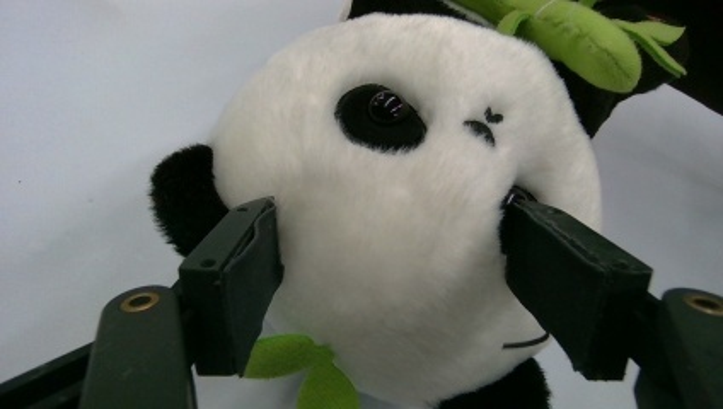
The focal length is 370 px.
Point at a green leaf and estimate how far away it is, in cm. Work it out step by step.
Pixel: (328, 392)
Opposite edges: (302, 385), (352, 385)
Size in the image = 352 − 302 = 50 px
True size ≈ 1.5 cm
Distance from the camera = focal length × true size ÷ size in the image = 370 × 1.5 ÷ 50 = 11.1 cm
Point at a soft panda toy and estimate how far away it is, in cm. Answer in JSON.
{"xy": [404, 118], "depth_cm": 10.5}
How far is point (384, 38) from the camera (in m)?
0.119
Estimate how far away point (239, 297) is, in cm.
7.2
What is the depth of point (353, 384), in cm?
11.8
